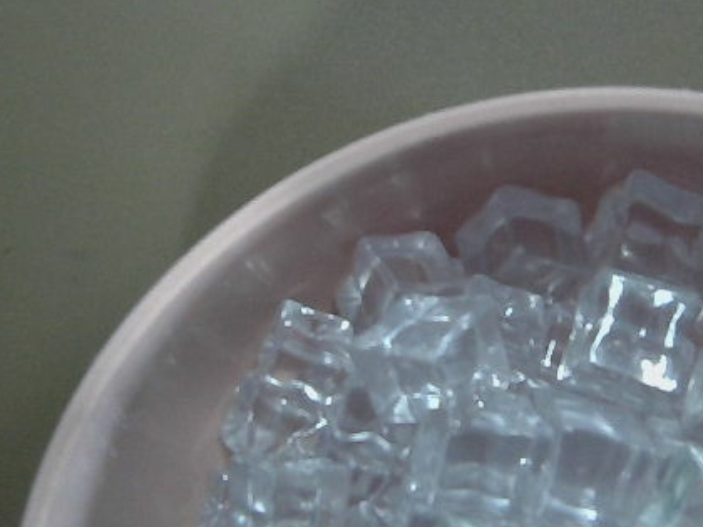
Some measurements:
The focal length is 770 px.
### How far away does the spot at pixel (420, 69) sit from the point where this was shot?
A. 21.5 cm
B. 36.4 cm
A.

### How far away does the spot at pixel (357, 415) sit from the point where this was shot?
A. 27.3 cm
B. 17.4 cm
B.

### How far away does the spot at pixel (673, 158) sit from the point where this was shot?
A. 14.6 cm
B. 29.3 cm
A.

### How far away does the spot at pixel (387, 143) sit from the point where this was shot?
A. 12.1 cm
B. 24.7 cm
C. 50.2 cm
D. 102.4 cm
A.

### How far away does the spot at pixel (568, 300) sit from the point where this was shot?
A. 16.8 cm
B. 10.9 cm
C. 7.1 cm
A.

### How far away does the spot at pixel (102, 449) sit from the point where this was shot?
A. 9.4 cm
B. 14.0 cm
B.

